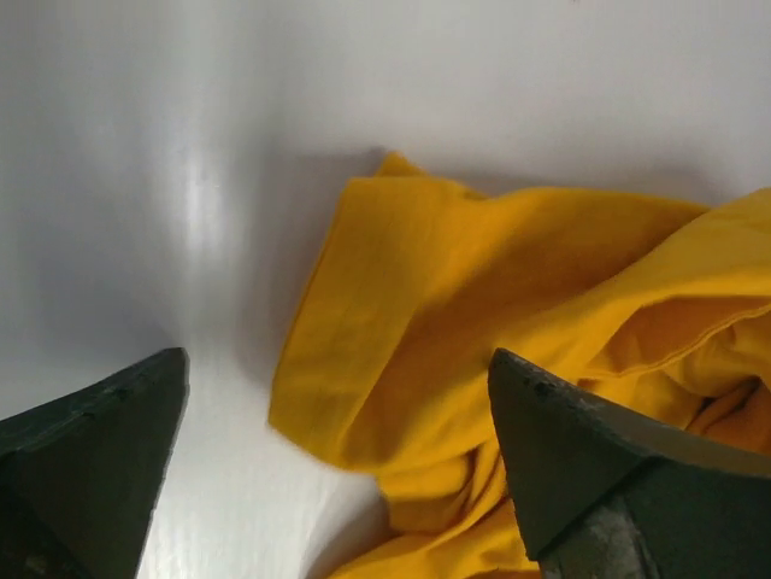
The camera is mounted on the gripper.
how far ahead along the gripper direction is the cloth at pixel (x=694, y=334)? approximately 2.1cm
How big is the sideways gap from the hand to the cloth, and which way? right by 12.7cm
